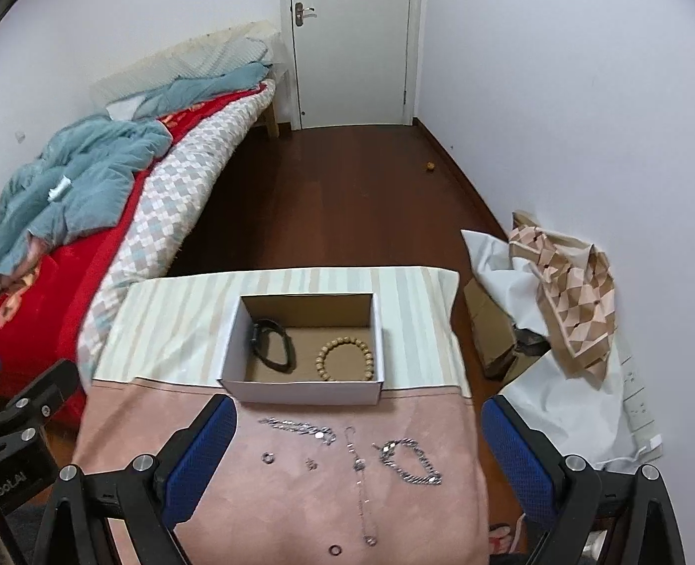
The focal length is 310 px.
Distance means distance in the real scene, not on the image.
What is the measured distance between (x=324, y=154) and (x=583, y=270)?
5.314 ft

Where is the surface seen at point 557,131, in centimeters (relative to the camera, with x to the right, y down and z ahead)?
(63.1, -48.3, 69.4)

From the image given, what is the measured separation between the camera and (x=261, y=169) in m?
1.723

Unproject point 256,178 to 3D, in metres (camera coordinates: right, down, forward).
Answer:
(-0.518, -0.600, 1.641)

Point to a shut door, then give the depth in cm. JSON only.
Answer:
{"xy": [350, 48], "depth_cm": 170.2}

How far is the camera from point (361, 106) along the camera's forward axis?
2076mm

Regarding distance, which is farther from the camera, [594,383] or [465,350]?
[465,350]

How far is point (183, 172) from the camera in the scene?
768 mm

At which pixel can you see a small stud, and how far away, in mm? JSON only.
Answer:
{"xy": [312, 464], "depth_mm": 303}

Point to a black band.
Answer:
(272, 345)

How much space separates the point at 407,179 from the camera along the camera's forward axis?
1.588m

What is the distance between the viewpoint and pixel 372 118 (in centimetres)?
215.7

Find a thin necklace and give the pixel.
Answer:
(363,491)

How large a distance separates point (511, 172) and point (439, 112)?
0.909 metres

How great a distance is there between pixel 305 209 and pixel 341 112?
1.209 m

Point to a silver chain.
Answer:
(298, 428)

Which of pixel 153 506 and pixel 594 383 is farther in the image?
pixel 594 383

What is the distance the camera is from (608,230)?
56.6 cm

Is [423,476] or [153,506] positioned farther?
[423,476]

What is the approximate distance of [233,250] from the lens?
4.030 ft

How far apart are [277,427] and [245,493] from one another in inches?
3.68

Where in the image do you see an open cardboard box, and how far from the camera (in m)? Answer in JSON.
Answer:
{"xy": [306, 391], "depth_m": 0.313}

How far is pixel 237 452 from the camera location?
1.020 feet
